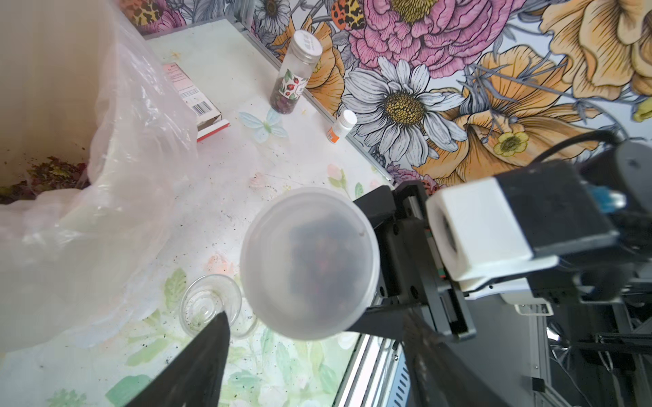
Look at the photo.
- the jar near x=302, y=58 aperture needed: 64 millimeters.
